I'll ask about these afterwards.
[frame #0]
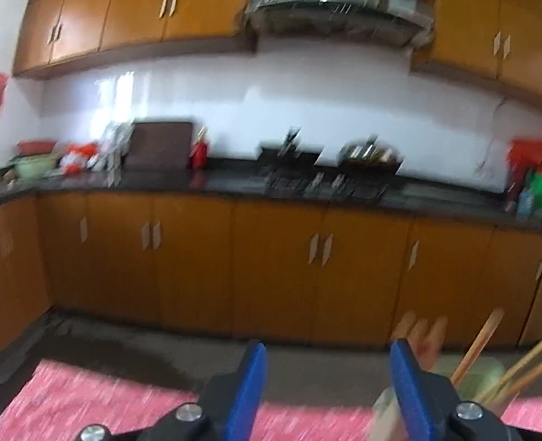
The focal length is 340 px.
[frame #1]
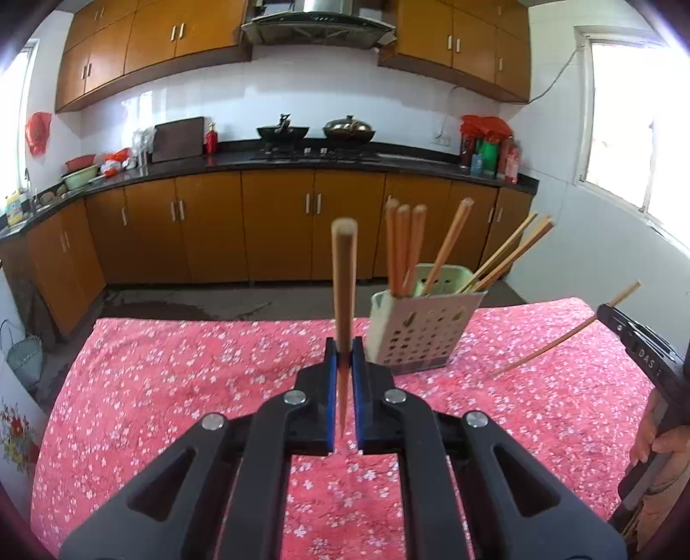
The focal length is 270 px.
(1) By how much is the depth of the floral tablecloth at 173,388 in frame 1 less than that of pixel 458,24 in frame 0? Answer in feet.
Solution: 3.4 ft.
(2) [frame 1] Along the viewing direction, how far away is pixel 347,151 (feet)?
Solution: 4.9 ft.
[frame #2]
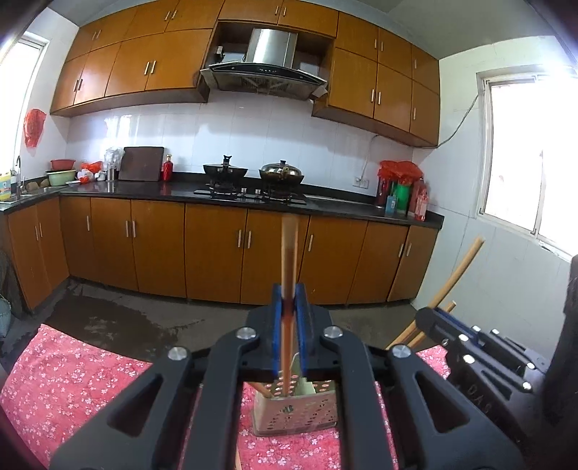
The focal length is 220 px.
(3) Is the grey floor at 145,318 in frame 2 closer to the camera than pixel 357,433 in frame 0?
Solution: No.
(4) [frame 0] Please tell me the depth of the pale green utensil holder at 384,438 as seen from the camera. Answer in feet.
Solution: 0.8 ft.
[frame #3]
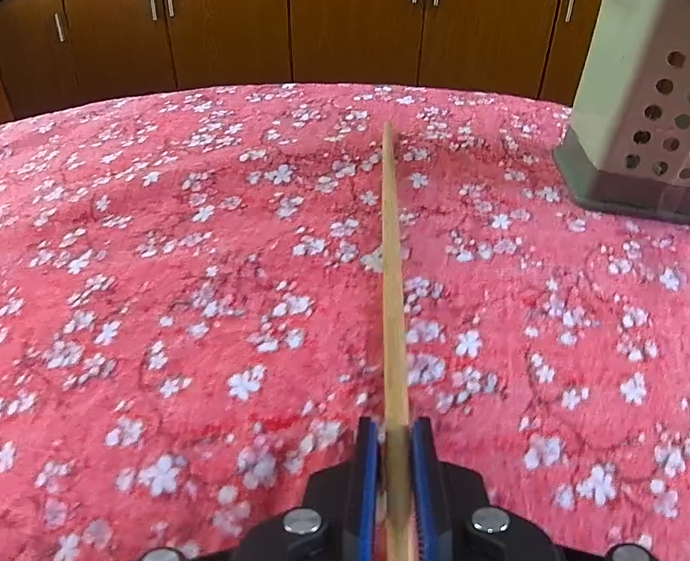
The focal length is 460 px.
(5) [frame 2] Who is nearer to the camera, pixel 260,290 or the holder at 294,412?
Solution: The holder at 294,412.
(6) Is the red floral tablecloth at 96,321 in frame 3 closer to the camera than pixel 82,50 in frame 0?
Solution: Yes.
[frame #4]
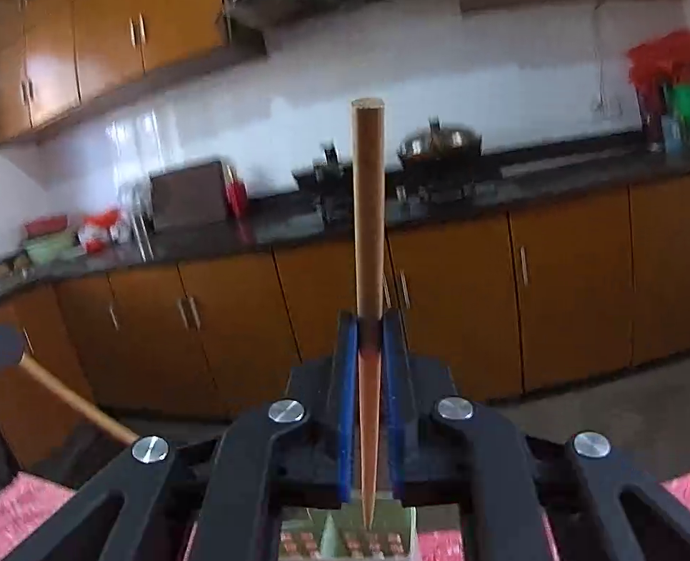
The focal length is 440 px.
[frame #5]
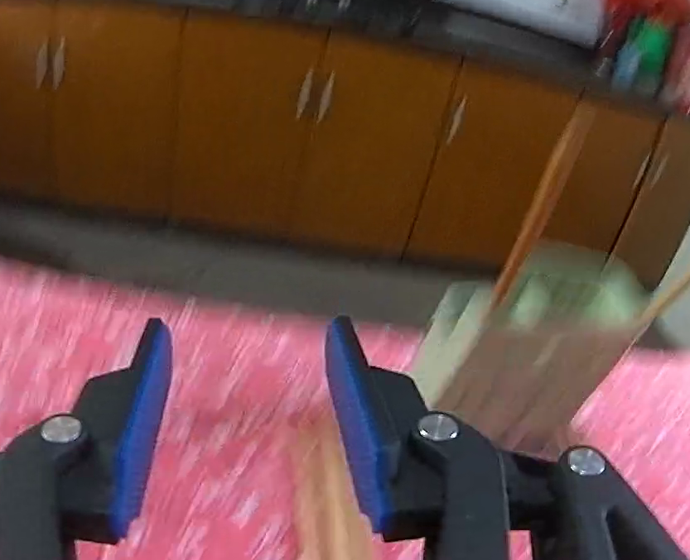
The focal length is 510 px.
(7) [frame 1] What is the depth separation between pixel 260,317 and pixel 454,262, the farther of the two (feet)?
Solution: 1.1 ft.
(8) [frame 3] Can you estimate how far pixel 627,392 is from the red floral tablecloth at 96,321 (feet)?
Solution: 0.6 ft.
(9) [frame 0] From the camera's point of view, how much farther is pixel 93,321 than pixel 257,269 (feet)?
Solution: 0.8 ft.
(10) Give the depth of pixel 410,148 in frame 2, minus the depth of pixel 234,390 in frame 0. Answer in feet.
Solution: 6.1 ft.
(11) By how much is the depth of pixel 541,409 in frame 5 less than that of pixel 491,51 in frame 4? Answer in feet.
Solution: 4.3 ft.
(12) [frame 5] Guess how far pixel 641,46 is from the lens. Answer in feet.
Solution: 5.4 ft.
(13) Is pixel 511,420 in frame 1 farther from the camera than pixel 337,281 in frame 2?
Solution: No.
